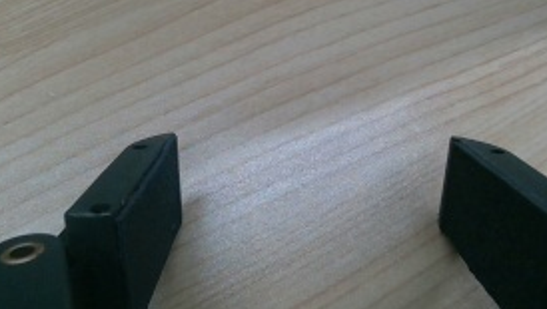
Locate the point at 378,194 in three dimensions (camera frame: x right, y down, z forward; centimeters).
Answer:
(2.7, 1.0, 11.1)

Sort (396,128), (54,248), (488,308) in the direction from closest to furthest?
(54,248) → (488,308) → (396,128)

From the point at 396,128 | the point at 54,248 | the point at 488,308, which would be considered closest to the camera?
the point at 54,248

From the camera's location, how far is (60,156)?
0.114 m

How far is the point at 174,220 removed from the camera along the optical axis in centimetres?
9.6

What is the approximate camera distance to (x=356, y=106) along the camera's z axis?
12.3cm

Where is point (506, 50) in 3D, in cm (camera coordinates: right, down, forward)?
(7.2, -3.2, 13.4)

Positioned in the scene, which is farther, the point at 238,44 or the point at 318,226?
the point at 238,44

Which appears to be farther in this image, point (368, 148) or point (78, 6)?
point (78, 6)

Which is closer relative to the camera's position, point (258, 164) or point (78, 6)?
point (258, 164)

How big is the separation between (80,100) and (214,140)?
41mm

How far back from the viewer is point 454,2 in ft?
0.471

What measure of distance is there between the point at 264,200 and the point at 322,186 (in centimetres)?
1.5

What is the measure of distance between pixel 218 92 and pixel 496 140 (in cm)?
7.8

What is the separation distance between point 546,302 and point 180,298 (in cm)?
7.1

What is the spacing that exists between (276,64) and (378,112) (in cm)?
3.3

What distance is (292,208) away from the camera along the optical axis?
0.357 ft

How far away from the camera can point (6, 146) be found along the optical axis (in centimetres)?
11.5

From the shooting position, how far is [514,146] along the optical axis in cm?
11.8

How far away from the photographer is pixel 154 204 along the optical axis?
7.8 cm

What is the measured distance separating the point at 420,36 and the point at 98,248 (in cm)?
11.4

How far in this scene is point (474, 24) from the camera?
5.46 inches

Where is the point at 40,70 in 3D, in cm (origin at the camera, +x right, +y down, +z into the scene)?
(-6.9, -2.5, 12.7)
